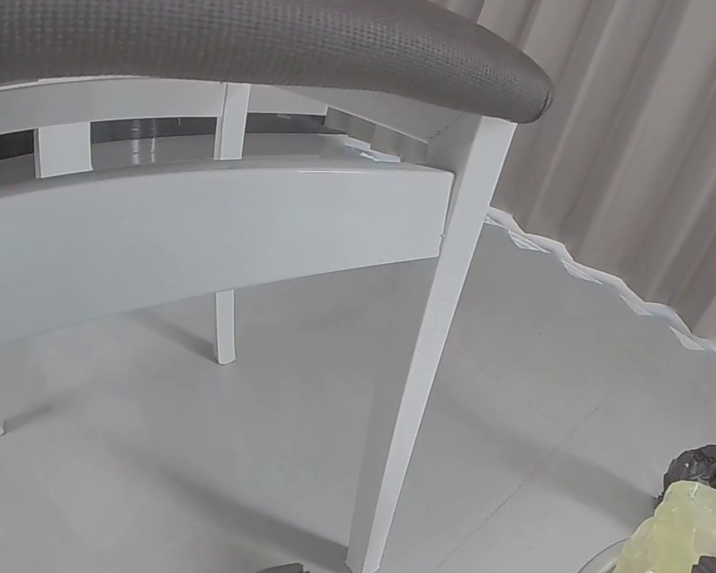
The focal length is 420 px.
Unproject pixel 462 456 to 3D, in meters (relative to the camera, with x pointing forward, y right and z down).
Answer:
(0.528, 0.137, 0.233)

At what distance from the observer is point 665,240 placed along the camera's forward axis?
0.997m

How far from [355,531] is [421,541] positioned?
0.401 feet

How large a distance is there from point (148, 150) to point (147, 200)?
64.76 inches

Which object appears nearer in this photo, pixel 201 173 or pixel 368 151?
pixel 201 173

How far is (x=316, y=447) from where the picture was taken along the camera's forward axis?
1.708 feet

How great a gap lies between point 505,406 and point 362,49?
0.624 metres

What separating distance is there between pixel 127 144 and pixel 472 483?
171.6cm

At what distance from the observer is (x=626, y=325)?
0.952 metres

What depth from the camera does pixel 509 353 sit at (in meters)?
0.757

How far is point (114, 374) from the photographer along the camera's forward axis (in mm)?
587

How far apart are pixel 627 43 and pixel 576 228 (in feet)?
2.014

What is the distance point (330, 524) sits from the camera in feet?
1.396

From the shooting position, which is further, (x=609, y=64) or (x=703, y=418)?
(x=609, y=64)

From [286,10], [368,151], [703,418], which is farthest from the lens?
[368,151]

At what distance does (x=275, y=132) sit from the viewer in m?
2.008

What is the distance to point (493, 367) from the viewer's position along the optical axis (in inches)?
28.15

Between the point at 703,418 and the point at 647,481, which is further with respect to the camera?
the point at 703,418

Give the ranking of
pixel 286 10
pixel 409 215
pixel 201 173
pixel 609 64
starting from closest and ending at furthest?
pixel 286 10 < pixel 201 173 < pixel 409 215 < pixel 609 64

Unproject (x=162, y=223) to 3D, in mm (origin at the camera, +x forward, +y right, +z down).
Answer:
(123, -57, -19)

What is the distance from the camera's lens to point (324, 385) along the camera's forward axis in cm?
62.3

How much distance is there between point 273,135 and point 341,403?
1.641 meters

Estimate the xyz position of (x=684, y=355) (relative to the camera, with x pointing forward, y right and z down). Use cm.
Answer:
(86.9, 85.9, 15.9)
